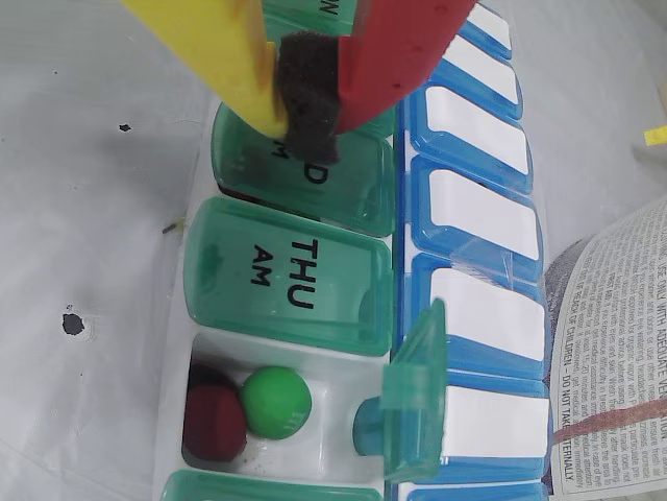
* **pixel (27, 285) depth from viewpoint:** 113 millimeters
